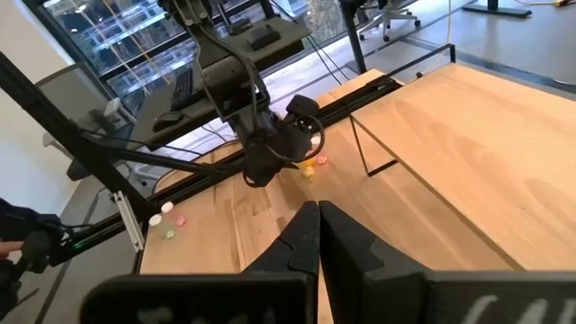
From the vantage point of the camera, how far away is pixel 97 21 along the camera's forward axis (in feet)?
10.161

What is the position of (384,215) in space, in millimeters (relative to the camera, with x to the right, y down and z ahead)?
(153, 90, 491)

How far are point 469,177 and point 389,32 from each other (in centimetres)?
335.9

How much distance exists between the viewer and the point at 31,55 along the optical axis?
2723 millimetres

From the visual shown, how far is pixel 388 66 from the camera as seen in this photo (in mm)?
2671

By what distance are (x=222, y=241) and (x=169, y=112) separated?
26.47 inches

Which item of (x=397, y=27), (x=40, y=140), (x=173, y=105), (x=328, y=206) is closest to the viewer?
(x=328, y=206)

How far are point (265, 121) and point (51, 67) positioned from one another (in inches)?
137.93

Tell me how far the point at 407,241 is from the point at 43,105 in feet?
2.311

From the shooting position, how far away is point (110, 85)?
10.793 feet

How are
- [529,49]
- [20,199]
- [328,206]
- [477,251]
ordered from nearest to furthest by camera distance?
[328,206], [477,251], [529,49], [20,199]

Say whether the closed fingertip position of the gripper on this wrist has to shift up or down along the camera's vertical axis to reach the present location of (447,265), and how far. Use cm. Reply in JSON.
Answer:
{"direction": "down", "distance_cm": 12.2}

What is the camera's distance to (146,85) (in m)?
3.404

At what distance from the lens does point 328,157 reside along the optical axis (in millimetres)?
664

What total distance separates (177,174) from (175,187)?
0.076 metres

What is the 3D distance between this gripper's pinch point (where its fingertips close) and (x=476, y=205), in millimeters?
241

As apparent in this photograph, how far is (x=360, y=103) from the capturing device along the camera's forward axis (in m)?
0.769

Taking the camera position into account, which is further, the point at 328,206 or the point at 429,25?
the point at 429,25

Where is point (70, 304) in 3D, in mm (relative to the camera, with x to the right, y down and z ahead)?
(-1461, 933, 1892)

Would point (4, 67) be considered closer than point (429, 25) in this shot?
Yes

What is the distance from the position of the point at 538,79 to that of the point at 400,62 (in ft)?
3.489

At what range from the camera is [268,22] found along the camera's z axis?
4.154ft

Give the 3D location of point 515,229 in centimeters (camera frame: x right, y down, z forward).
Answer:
(19.2, 5.9, 25.1)

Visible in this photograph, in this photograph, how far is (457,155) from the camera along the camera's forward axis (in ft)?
1.103

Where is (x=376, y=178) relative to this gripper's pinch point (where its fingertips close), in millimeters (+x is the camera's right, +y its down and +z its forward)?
(148, 13, 451)

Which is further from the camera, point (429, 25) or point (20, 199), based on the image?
point (429, 25)

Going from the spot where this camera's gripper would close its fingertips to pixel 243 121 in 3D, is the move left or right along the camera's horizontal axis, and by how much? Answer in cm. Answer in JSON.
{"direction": "left", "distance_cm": 8.9}
